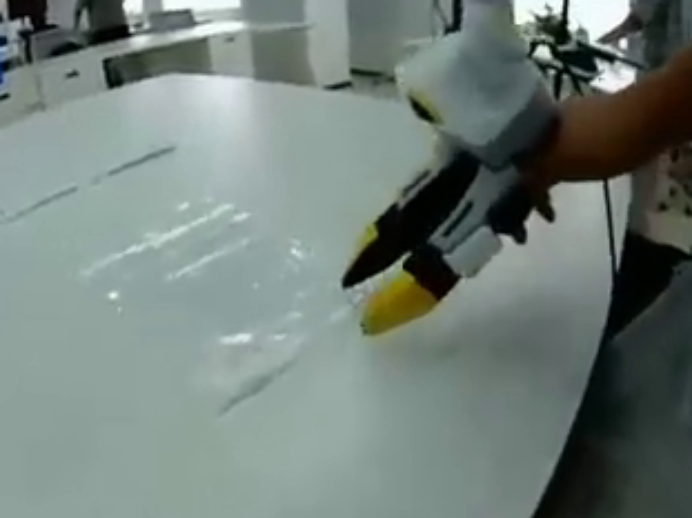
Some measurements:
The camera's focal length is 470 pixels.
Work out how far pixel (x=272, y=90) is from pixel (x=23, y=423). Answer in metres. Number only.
0.888
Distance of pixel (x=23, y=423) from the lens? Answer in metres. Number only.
0.218
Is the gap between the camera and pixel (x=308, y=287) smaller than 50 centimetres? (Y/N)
Y
